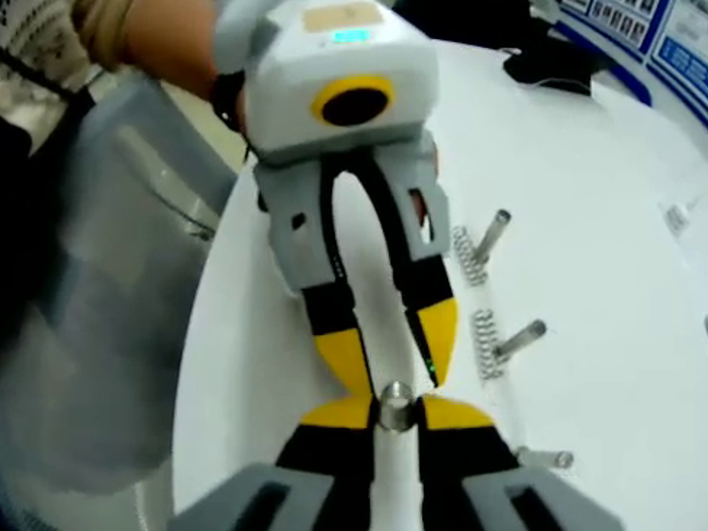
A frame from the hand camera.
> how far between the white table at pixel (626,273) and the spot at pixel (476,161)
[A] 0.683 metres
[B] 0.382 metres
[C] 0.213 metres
[C]
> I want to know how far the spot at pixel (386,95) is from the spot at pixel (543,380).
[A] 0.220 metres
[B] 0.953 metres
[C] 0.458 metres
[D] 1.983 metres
[A]
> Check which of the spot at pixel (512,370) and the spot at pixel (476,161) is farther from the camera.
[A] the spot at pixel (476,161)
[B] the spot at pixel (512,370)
[A]
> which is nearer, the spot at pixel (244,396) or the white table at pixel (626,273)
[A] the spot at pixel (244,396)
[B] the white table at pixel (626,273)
[A]
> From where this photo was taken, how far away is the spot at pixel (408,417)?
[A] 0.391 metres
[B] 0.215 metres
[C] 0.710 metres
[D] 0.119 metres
[D]
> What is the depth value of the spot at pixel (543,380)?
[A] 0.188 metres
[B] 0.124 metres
[A]
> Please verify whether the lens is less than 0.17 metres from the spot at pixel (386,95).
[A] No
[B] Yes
[B]
